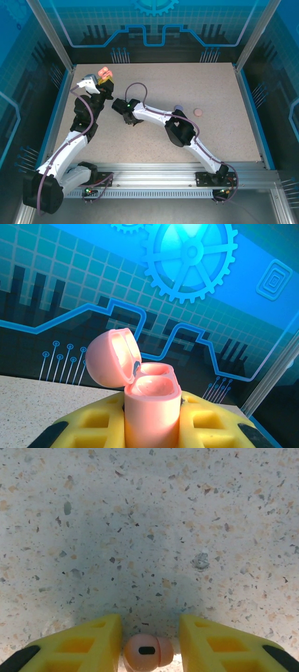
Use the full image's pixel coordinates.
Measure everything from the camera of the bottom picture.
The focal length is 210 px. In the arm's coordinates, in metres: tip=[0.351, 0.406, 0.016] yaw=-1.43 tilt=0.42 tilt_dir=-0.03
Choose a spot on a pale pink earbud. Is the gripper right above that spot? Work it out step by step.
Pale pink earbud: pixel (148, 653)
Going straight down, the gripper lands at: (148, 622)
Offset right in the image ≈ -0.001 m
Offset up in the image ≈ -0.011 m
Image right, in the arm's axes = (cos(yaw), sin(yaw)) = (cos(-1.43), sin(-1.43)) = (0.140, -0.990)
Image up, in the arm's axes = (-sin(yaw), cos(yaw)) = (0.990, 0.140)
Move = offset right × image right + offset up × image up = -0.001 × (0.140, -0.990) + (-0.011) × (0.990, 0.140) = (-0.011, -0.001) m
New position = tip + move = (0.351, 0.406) + (-0.011, -0.001) = (0.340, 0.405) m
Length of the move = √((-0.011)² + (-0.001)²) = 0.011 m
Lined up (within 0.02 m)? 0.011 < 0.02, so yes
